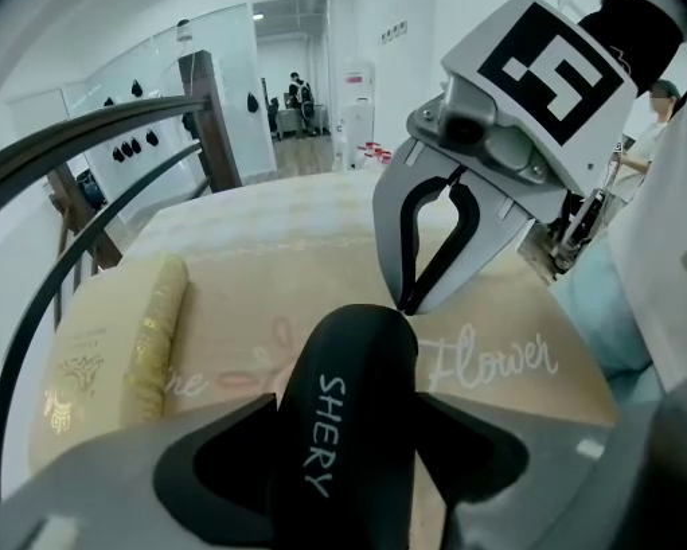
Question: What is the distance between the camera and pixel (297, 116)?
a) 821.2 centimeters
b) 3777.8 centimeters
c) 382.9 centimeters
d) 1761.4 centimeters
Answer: c

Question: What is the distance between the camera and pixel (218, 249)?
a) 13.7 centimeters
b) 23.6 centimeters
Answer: b

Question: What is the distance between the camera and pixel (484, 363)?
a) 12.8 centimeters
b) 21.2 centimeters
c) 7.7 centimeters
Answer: a

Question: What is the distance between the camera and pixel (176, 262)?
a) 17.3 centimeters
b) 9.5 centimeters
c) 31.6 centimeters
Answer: a

